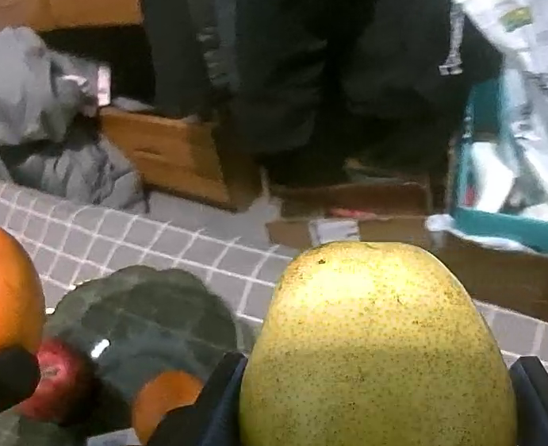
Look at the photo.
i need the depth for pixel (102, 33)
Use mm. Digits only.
1032
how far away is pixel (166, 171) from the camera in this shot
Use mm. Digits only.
1049
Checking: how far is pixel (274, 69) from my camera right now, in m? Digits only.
0.58
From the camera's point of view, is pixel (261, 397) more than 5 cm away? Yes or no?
Yes.
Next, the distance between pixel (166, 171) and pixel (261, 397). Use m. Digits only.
1.00
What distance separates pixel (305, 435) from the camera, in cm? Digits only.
8
